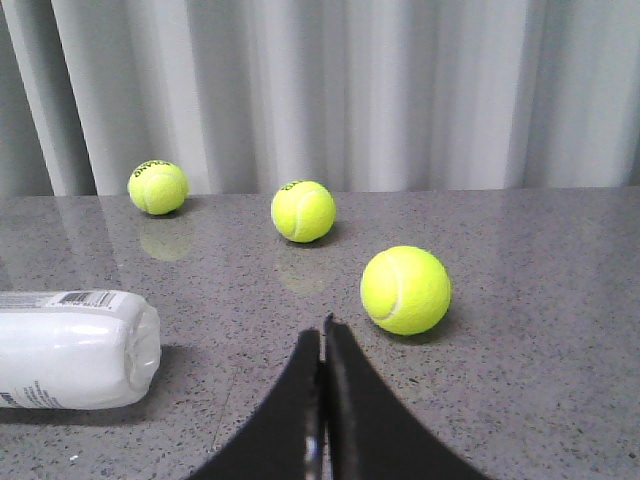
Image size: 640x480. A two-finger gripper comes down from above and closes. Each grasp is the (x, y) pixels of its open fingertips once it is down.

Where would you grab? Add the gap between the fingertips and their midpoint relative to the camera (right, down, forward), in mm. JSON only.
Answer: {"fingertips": [[356, 301], [459, 288]], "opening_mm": 81, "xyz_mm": [69, 50, 372]}

